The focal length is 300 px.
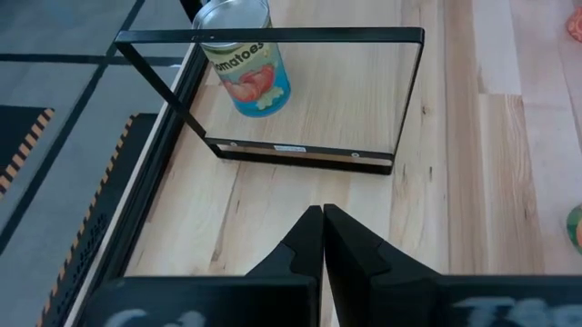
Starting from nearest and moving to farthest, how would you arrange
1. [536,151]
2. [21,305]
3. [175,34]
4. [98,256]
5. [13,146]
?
[175,34]
[536,151]
[98,256]
[21,305]
[13,146]

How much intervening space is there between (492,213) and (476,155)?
0.06m

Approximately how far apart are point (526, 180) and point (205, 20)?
1.120ft

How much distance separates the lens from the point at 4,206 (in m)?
1.44

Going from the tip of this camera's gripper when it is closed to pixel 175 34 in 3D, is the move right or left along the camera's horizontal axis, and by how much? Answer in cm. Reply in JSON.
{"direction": "left", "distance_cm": 9.2}

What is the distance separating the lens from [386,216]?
0.30 meters

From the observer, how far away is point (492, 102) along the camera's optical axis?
0.33 meters

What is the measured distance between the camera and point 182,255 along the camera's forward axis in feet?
1.05

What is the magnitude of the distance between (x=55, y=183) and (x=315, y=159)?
1639mm

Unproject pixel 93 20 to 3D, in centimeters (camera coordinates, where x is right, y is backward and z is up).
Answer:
(-138.4, -200.7, 101.4)

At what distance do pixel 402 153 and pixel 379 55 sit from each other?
11.4 centimetres

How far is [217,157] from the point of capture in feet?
1.19

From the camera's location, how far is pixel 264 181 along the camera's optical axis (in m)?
0.34

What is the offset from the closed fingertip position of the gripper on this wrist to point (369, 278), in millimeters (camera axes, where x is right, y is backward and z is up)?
(5, 51, -3)

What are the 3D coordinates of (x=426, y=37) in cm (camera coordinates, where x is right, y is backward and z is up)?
(17.8, -39.2, 17.4)

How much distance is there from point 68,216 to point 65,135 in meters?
0.50

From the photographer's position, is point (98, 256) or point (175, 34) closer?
point (175, 34)

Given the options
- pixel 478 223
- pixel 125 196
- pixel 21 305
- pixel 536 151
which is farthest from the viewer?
pixel 21 305

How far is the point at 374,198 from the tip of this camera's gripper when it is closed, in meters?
0.21

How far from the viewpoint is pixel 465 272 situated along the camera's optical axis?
0.870 ft

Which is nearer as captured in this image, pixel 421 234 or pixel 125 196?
pixel 421 234

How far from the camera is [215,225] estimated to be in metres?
0.33

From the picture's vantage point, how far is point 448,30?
391mm

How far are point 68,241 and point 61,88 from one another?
100.5 cm

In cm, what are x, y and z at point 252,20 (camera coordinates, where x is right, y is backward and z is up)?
(-3.6, -25.2, 12.7)

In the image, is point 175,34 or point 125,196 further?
point 125,196

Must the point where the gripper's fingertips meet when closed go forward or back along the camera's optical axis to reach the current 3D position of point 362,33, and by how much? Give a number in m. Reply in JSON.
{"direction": "forward", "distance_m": 0.058}
